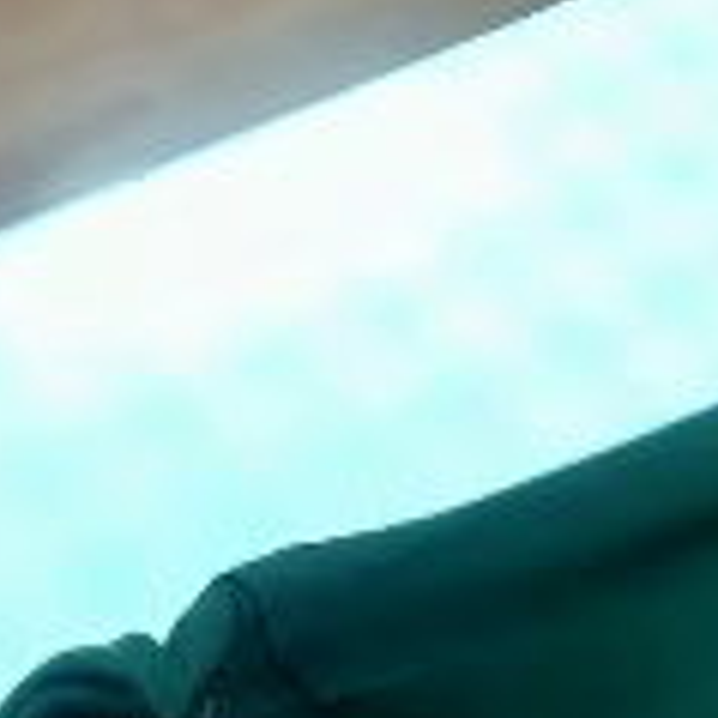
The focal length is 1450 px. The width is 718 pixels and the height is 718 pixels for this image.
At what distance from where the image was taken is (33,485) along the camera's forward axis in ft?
2.400

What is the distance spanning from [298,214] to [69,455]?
216 millimetres

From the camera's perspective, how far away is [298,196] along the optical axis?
2.880ft

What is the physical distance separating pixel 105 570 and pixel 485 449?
0.216m

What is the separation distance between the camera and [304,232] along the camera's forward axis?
2.827ft

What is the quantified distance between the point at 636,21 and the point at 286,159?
0.270m

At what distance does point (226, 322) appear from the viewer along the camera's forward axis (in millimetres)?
813

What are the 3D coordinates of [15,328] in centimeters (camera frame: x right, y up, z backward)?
(-18.9, 1.7, -79.0)

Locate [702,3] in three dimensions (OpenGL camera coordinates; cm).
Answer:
(22.7, 23.6, -102.5)

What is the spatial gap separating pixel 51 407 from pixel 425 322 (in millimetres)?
217

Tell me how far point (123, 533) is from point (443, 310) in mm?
234

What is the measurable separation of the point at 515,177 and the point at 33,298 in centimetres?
30.5

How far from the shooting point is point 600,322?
2.791 feet

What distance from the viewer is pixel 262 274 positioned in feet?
2.748

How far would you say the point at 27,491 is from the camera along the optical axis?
728 millimetres

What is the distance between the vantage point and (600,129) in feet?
3.102

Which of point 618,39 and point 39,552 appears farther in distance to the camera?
point 618,39

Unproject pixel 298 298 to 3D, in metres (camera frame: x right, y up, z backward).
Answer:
(-0.034, 0.034, -0.831)

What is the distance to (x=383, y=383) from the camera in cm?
80.5
